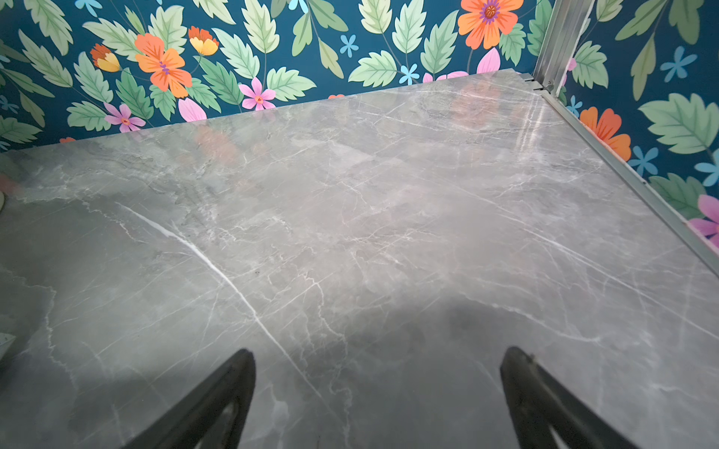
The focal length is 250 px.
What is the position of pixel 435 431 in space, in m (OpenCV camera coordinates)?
(0.035, 0.109, 0.137)

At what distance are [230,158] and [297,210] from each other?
0.157 m

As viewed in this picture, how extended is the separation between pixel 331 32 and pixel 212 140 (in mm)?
230

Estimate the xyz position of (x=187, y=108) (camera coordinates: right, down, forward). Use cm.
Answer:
(-31.6, -17.7, 43.1)

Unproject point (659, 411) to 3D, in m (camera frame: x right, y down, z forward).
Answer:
(0.149, 0.093, 0.130)

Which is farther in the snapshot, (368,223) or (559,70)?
(559,70)

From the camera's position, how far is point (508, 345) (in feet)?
0.519

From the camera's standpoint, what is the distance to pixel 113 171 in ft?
1.167

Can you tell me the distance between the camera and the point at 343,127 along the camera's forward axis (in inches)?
14.00

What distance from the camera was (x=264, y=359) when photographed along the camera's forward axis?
172 mm

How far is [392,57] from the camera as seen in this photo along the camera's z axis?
14.99 inches

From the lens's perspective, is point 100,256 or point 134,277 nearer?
point 134,277

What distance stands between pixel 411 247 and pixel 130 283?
0.834ft

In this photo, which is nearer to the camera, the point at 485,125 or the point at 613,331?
the point at 613,331

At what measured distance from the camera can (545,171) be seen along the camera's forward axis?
250 millimetres

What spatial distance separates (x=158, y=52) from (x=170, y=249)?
0.313 m

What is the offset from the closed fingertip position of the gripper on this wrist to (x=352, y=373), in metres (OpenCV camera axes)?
(-0.012, 0.041, 0.065)

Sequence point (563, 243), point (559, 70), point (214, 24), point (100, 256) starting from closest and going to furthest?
point (563, 243) → point (100, 256) → point (214, 24) → point (559, 70)

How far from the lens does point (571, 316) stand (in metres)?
0.163

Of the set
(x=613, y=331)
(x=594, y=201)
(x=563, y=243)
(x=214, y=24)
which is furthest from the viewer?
(x=214, y=24)

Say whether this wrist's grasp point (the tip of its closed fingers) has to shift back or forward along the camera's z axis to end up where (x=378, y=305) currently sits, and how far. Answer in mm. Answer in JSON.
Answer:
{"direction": "forward", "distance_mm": 89}

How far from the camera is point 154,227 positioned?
270 millimetres

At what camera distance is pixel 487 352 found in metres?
0.157

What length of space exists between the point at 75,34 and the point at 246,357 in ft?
1.786

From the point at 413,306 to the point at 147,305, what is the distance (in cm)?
22.0

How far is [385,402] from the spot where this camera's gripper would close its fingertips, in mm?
74

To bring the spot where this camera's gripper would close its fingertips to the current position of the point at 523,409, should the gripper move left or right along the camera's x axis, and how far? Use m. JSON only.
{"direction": "right", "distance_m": 0.045}
